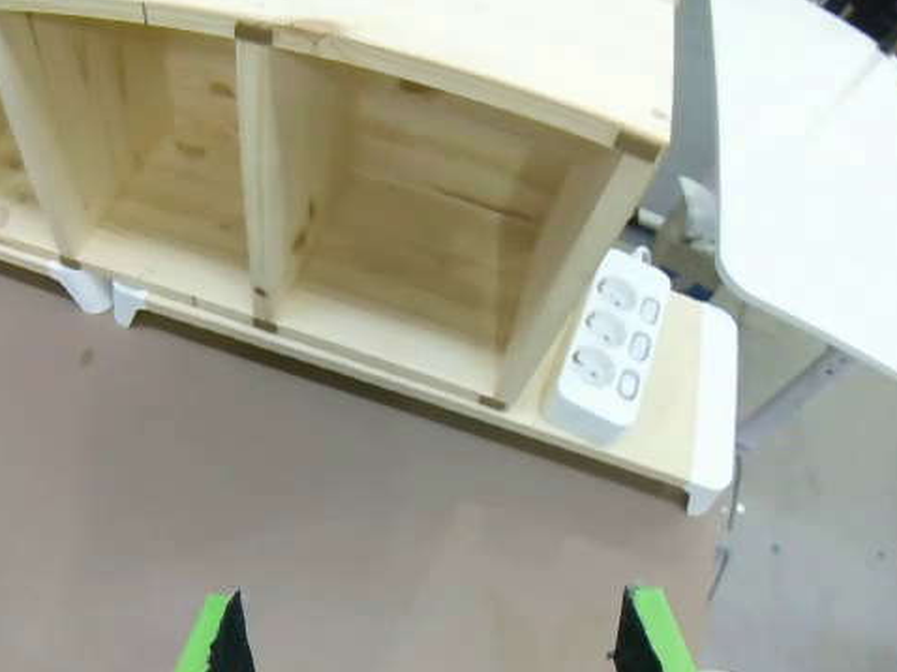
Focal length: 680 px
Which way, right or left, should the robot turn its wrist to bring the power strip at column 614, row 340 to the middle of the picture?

right

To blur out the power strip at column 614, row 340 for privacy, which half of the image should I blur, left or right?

right

